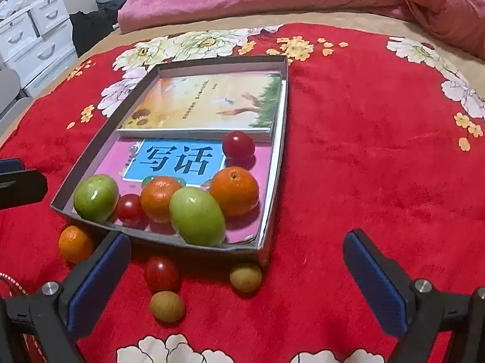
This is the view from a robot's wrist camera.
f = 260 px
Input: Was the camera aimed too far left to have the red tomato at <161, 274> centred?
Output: No
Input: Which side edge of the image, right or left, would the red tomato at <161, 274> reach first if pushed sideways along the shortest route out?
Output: Left
